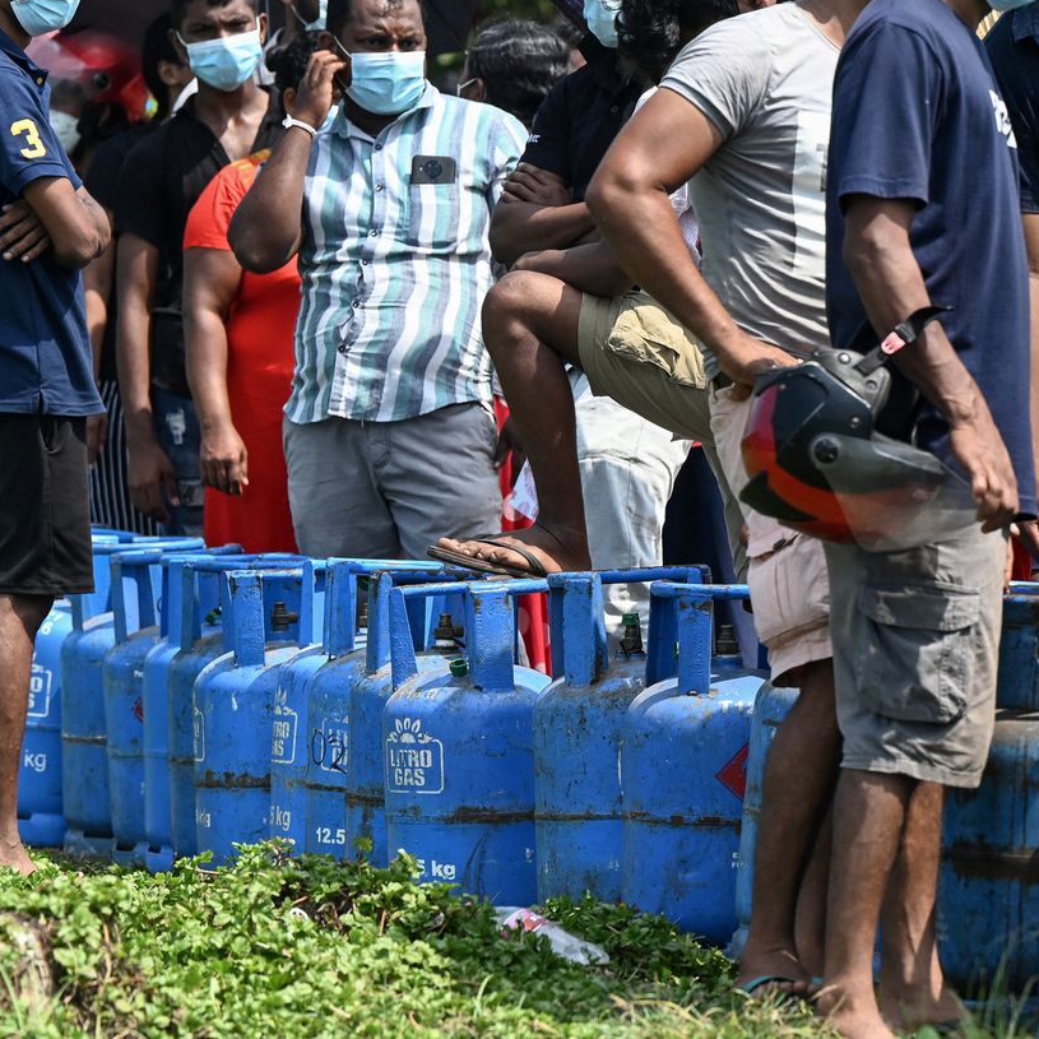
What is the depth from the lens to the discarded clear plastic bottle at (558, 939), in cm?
1073.4
